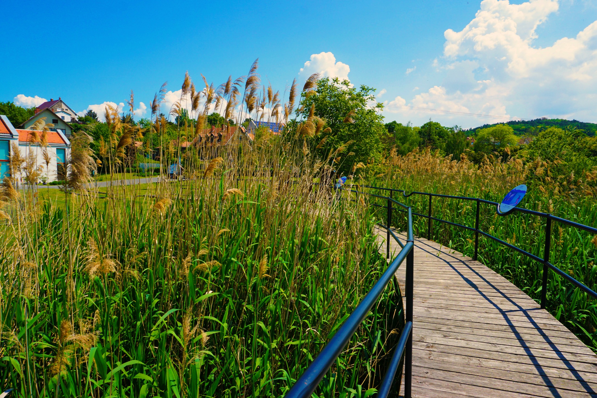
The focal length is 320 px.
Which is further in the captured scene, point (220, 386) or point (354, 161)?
point (354, 161)

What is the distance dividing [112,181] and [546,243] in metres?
4.15

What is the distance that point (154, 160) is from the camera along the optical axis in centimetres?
338

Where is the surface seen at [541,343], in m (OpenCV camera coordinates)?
(2.04, 1.22, 2.73)

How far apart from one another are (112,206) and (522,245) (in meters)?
5.43

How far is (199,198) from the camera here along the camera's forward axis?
2939mm

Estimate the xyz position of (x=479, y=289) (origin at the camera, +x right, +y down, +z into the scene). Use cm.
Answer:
(218, 109, 390)

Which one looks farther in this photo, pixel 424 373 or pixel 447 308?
pixel 447 308

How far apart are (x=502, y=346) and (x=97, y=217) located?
3.66m

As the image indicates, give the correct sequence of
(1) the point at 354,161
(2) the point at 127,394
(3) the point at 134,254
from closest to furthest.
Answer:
(2) the point at 127,394 < (3) the point at 134,254 < (1) the point at 354,161

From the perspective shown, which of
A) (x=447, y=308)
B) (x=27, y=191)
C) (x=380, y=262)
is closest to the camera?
(x=27, y=191)

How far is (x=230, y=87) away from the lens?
348 centimetres

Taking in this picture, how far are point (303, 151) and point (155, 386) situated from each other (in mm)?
2741

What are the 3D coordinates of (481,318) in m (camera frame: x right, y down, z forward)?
(1.81, 1.18, 3.21)

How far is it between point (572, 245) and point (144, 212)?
541 centimetres

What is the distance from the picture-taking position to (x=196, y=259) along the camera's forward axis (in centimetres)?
182

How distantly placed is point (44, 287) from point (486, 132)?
91651 mm

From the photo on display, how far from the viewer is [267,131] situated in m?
3.62

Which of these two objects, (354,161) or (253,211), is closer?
(253,211)

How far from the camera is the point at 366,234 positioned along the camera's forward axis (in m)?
4.05

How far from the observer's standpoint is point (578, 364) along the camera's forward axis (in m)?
2.45

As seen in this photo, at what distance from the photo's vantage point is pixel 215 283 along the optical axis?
228 cm

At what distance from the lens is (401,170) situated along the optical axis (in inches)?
405
